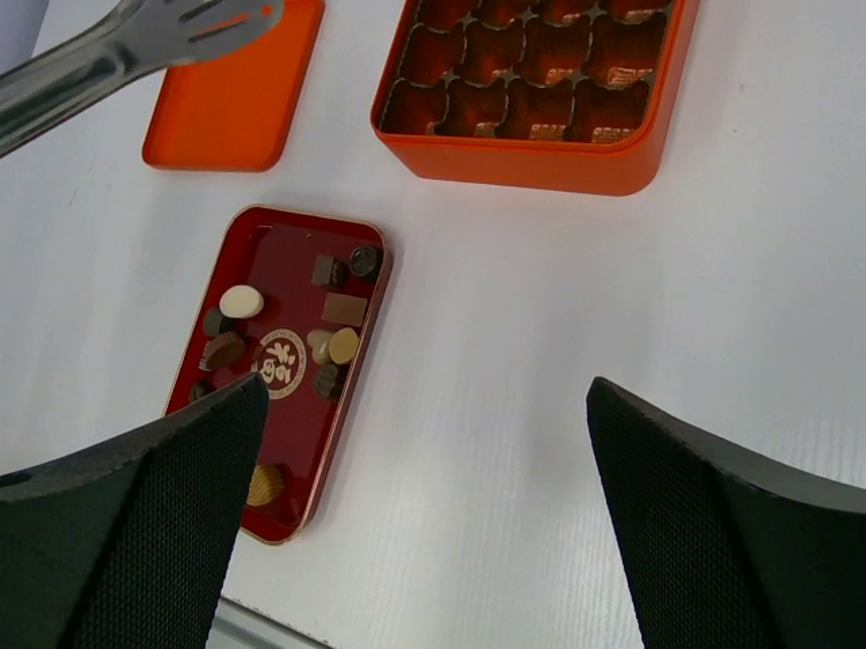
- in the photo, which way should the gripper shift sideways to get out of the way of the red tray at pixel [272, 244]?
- Right.
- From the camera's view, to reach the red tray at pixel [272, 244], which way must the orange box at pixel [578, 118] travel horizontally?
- Left.
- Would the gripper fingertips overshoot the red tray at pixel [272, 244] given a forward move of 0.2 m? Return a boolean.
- False
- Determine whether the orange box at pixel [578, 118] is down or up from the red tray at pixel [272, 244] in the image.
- Up.
